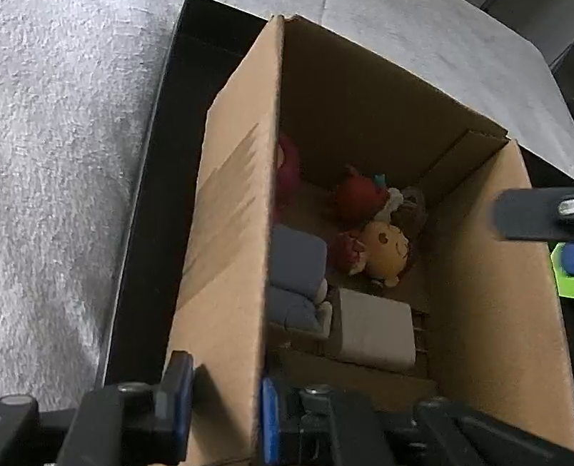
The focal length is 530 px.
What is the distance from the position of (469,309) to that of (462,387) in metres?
0.042

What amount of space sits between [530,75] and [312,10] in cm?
38.1

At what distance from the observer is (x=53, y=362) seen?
197 millimetres

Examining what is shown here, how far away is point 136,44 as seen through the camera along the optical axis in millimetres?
318

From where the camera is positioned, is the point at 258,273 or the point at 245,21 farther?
the point at 245,21

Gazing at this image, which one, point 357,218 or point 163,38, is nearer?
point 357,218

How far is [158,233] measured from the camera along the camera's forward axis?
0.239m

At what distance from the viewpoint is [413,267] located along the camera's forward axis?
0.995 feet

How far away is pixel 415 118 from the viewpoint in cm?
27.2

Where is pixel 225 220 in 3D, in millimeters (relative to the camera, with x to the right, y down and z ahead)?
(-22, -4, 187)

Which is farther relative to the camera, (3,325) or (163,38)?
(163,38)

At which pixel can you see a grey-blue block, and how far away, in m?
[295,265], 0.218 m

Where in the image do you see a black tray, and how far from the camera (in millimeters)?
(142, 226), 235 millimeters

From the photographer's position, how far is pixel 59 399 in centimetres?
19.1

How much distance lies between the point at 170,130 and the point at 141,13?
0.122 m

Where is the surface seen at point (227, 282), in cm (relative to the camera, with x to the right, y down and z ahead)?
(-1.9, 1.6, 16.6)

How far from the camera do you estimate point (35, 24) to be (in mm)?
289

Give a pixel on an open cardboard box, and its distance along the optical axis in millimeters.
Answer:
(235, 226), 177 millimeters

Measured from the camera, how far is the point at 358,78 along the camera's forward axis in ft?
0.830

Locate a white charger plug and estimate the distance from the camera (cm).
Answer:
(378, 330), 25.7 cm

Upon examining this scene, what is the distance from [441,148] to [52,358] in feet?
0.736
